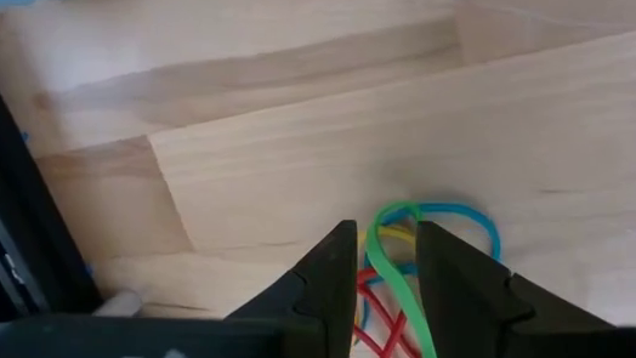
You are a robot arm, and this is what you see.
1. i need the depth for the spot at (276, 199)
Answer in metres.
0.134
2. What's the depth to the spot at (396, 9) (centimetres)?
10.0
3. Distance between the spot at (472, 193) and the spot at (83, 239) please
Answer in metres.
0.156
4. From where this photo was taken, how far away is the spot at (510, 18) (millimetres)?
93
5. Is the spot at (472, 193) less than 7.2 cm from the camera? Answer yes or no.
no
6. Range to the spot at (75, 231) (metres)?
0.169
